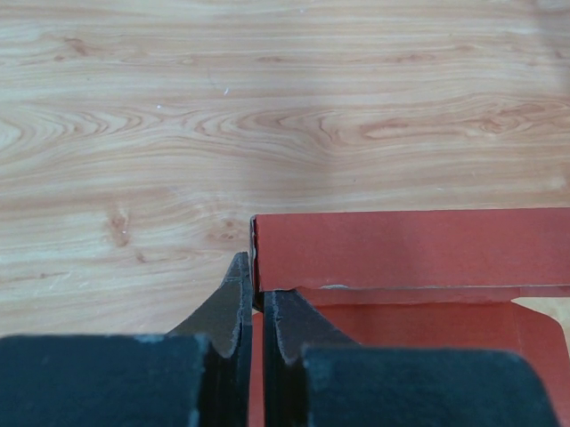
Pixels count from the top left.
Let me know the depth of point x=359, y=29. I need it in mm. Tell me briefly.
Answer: 408 millimetres or so.
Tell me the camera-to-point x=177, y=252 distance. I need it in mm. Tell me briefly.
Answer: 316 millimetres, roughly.
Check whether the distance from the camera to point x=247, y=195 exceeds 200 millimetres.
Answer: yes
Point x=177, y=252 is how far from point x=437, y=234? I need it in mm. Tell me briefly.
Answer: Around 245 millimetres.
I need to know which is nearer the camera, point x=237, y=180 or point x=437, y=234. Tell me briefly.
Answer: Looks like point x=437, y=234.
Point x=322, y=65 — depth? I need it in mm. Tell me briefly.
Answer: Roughly 388 millimetres from the viewpoint.
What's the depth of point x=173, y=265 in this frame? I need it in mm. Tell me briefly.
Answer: Somewhere near 313 millimetres.
